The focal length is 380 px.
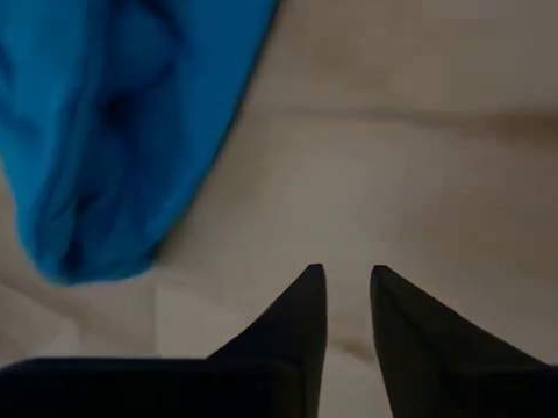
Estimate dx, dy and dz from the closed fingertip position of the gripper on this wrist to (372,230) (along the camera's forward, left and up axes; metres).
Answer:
(0.027, -0.014, 0.011)

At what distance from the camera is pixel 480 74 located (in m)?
0.109

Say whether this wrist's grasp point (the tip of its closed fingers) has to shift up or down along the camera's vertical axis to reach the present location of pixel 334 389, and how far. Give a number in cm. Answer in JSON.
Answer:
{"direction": "down", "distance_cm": 5.5}

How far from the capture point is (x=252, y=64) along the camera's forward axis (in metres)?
0.151

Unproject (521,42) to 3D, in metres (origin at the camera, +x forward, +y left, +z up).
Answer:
(0.102, -0.069, 0.048)

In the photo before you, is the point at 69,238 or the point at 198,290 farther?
the point at 198,290

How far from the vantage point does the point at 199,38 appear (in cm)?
16.0

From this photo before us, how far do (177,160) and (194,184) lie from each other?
0.041ft

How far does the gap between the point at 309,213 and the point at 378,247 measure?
0.100 feet

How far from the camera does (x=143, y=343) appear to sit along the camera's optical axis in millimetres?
223

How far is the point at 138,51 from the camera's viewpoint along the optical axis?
15.6 cm

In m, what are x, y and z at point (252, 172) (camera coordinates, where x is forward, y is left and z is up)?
(0.162, 0.011, 0.015)

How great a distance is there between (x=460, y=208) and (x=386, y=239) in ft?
0.091

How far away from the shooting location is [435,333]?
0.205 ft

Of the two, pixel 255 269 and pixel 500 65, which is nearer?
pixel 500 65

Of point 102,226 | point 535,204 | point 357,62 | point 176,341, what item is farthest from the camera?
point 176,341

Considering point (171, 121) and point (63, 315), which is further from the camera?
point (63, 315)

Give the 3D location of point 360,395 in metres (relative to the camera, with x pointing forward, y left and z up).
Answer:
(0.147, -0.033, -0.074)

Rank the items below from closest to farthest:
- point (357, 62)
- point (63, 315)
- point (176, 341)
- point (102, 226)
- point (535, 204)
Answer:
1. point (535, 204)
2. point (357, 62)
3. point (102, 226)
4. point (176, 341)
5. point (63, 315)

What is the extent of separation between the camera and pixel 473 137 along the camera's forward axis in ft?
0.367

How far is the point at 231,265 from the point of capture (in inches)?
6.94

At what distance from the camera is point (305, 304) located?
75 millimetres

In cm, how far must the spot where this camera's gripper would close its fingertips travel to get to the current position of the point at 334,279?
4.0

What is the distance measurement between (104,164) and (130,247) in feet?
0.126

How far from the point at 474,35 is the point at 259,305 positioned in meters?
0.132

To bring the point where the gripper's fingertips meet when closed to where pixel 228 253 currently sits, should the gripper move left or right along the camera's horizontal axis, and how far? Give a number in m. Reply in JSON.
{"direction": "left", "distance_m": 0.043}

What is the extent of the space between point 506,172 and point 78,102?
0.139 meters
